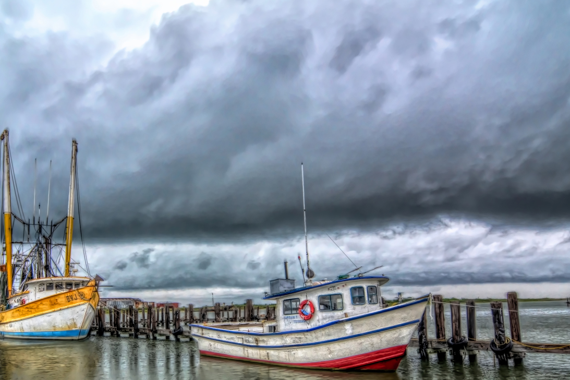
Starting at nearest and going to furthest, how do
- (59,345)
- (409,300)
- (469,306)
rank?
(409,300) → (469,306) → (59,345)

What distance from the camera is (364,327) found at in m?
18.9

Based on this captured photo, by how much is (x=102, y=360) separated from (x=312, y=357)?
13731mm

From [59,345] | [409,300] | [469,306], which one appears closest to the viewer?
[409,300]

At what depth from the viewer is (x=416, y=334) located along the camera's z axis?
29.8 meters

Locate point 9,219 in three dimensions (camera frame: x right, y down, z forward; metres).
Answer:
(-27.53, 3.07, 40.40)

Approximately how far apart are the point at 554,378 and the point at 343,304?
335 inches

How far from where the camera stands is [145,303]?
6300 centimetres

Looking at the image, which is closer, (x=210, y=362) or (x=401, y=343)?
(x=401, y=343)

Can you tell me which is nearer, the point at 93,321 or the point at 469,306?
the point at 469,306

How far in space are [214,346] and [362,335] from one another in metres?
10.9

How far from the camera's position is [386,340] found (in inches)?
740

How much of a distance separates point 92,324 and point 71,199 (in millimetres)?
13476

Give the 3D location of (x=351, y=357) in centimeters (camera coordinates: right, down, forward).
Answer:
(275, 729, 1910)

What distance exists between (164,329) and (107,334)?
1504 centimetres

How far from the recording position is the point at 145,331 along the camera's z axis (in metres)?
42.1

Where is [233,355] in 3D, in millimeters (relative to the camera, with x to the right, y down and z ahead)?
(-2994, 9517, 24322)

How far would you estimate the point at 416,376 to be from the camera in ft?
64.4

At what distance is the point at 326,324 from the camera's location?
19.4 m

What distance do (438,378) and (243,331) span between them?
9586mm

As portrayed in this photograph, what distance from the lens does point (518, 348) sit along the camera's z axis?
70.4 feet

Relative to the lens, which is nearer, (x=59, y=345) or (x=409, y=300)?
(x=409, y=300)

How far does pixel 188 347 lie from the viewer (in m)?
34.6
